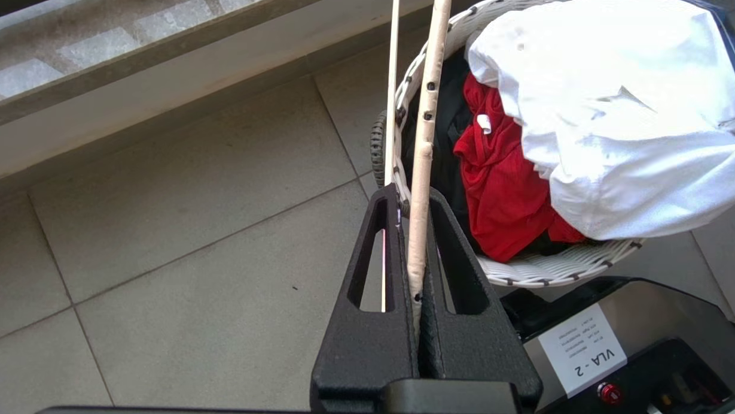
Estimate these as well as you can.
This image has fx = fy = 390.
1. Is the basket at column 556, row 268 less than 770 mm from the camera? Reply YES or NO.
YES
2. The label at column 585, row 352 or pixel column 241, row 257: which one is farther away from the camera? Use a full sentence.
Comparing the label at column 585, row 352 with pixel column 241, row 257, the object at greater depth is pixel column 241, row 257.
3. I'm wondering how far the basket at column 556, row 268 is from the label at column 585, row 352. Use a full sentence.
distance from the label at column 585, row 352 to the basket at column 556, row 268 is roughly 146 mm
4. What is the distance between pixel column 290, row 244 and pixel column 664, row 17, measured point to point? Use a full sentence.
Between pixel column 290, row 244 and pixel column 664, row 17, the distance is 637 mm.
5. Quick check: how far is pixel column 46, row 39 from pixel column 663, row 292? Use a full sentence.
In the real scene, pixel column 46, row 39 and pixel column 663, row 292 are separated by 892 mm, point to point.
